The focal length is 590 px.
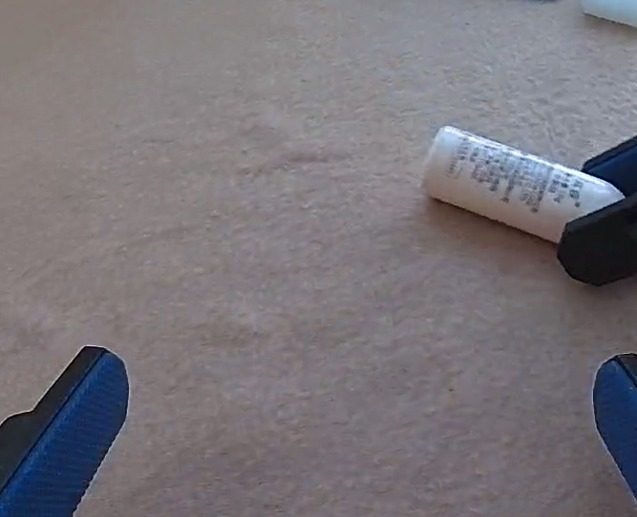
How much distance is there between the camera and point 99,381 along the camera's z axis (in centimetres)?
10.3

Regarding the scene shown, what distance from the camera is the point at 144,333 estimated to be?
0.498 feet

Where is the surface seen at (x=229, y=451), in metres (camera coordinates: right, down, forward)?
(-0.021, 0.046, 0.132)

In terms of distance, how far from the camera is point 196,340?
149 millimetres

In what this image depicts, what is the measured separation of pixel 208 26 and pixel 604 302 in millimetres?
183

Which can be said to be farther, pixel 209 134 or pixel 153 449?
pixel 209 134

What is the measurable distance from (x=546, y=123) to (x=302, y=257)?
0.297ft

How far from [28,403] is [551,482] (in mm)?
132

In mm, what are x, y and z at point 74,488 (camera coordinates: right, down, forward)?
(-42, 41, 90)

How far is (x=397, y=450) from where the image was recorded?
12.8 centimetres

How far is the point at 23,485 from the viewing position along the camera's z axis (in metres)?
0.07

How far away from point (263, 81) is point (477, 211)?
9.3cm

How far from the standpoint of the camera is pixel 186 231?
0.17 metres

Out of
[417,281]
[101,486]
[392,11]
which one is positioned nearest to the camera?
[101,486]

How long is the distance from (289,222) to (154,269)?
1.62 inches

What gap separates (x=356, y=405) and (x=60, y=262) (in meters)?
0.10

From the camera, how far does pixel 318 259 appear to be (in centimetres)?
15.8

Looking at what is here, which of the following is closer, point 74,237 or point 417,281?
point 417,281

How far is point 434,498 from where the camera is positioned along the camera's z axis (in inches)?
4.76

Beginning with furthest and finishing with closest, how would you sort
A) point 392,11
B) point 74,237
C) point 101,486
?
point 392,11 → point 74,237 → point 101,486

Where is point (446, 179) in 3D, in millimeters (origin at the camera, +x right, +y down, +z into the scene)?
(34, -21, 155)

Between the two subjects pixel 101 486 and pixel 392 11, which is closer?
pixel 101 486

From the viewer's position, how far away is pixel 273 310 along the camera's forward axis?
15.2 cm
